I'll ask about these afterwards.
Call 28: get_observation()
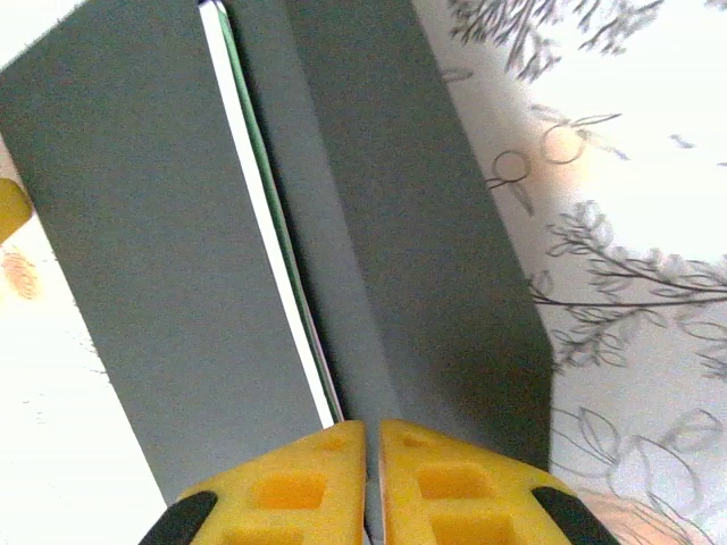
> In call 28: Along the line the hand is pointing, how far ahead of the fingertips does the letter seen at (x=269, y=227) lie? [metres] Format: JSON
{"answer_m": 0.029}
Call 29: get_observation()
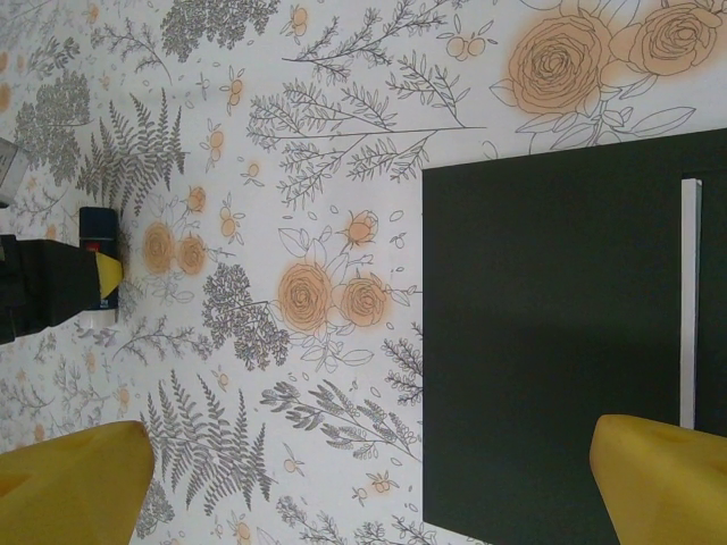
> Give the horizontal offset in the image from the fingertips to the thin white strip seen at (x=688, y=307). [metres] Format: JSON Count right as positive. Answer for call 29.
{"right_m": 0.117}
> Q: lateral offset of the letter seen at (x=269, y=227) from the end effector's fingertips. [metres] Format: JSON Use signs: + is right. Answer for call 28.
{"right_m": -0.024}
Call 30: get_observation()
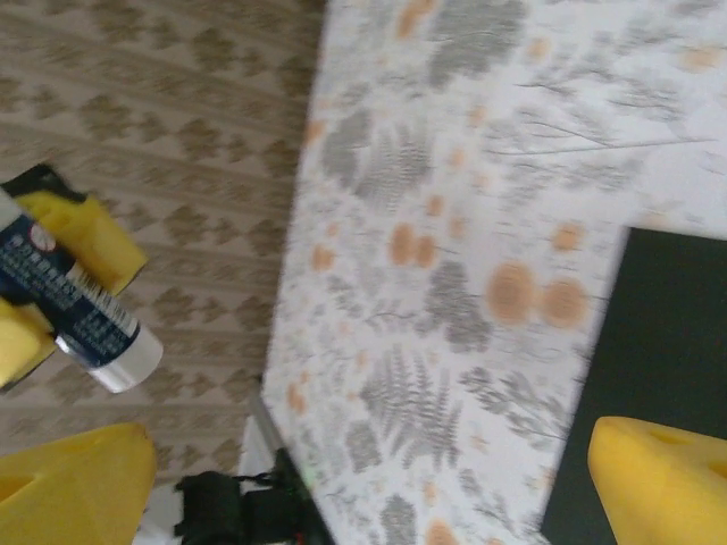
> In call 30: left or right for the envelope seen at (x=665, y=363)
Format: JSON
{"answer": "right"}
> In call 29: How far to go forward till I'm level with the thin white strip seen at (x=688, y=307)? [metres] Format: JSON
{"answer_m": 0.069}
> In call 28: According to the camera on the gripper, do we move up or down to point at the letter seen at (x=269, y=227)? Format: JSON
{"answer": "up"}
